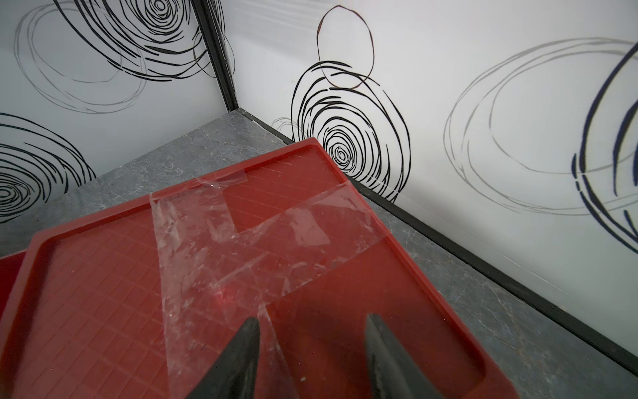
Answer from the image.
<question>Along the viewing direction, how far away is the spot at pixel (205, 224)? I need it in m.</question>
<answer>Roughly 0.140 meters.</answer>
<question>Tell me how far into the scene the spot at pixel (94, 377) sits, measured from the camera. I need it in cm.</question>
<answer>The spot at pixel (94, 377) sits about 9.7 centimeters away.</answer>
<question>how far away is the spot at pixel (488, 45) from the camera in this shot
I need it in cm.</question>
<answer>24.7 centimeters.</answer>
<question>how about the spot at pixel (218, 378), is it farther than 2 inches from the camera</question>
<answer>Yes.</answer>
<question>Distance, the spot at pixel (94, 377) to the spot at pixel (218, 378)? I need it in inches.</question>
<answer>My estimate is 3.2 inches.</answer>
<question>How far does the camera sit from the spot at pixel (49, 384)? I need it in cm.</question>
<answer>About 9.6 centimeters.</answer>
